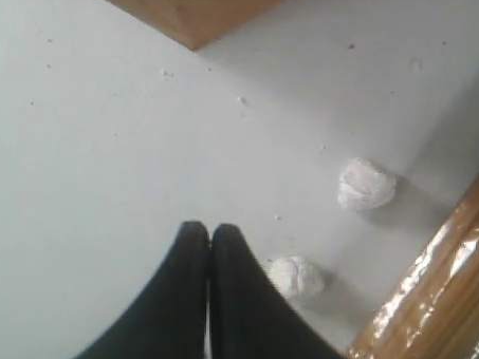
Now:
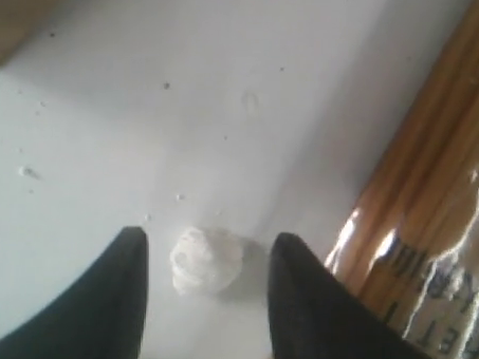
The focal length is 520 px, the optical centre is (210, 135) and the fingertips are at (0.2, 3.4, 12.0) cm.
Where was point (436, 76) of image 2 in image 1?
out of view
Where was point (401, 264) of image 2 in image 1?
out of view
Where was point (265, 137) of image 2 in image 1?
[423, 96]
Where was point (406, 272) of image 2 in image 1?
out of view
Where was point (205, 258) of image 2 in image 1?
[372, 176]
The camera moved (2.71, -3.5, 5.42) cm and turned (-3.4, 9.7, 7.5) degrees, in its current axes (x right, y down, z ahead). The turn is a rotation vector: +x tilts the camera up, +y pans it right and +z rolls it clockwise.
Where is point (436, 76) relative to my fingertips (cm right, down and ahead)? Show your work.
In image 1: out of view, so can't triangulate
Estimated depth ≈ 14.1 cm
Right of the camera = (x - centre x) * depth / focal length = (436 - 210) * 14.1 / 520 = 6.1 cm
Down from the camera = (y - centre y) * depth / focal length = (76 - 135) * 14.1 / 520 = -1.6 cm
Offset = (right, down, depth) - fingertips = (6.1, -1.6, 14.1) - (0.2, 3.4, 12.0) = (5.9, -5.0, 2.1) cm
Would closing now pinch that exact spot? no
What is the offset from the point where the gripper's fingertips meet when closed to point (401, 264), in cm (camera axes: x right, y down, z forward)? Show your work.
In image 1: out of view, so can't triangulate
Estimated depth ≈ 13.3 cm
Right of the camera = (x - centre x) * depth / focal length = (401 - 210) * 13.3 / 520 = 4.9 cm
Down from the camera = (y - centre y) * depth / focal length = (264 - 135) * 13.3 / 520 = 3.3 cm
Offset = (right, down, depth) - fingertips = (4.9, 3.3, 13.3) - (0.2, 3.4, 12.0) = (4.7, -0.1, 1.3) cm
Would closing now pinch that exact spot? maybe
